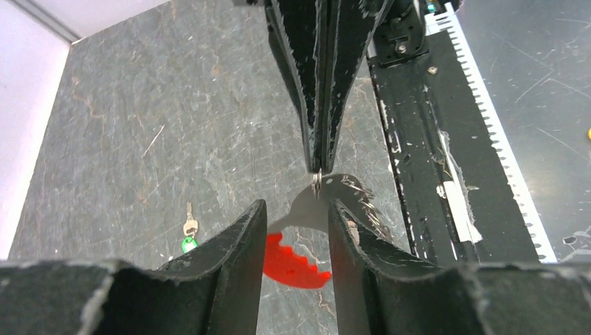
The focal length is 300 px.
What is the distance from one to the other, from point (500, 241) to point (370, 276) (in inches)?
12.53

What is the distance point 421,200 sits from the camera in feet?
1.159

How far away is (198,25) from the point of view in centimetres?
61.8

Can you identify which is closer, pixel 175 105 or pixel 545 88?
pixel 545 88

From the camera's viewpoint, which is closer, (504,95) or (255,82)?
(504,95)

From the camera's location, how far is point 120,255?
470 mm

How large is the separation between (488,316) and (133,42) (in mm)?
814

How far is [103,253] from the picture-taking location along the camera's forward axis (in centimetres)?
48.2

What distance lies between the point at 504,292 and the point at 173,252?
47.1cm

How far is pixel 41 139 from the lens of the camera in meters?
0.658

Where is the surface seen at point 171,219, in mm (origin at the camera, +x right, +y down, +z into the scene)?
(-199, 79, 462)

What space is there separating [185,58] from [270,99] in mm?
235

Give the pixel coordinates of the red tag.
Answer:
(292, 262)

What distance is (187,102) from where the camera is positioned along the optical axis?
0.545 m

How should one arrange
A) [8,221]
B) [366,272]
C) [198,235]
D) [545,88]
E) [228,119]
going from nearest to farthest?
[366,272] → [545,88] → [198,235] → [228,119] → [8,221]

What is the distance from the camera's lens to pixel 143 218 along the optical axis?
1.577 feet

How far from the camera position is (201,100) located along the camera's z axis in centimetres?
53.6

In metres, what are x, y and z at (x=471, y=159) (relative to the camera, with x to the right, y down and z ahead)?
(0.199, -0.010, 0.349)
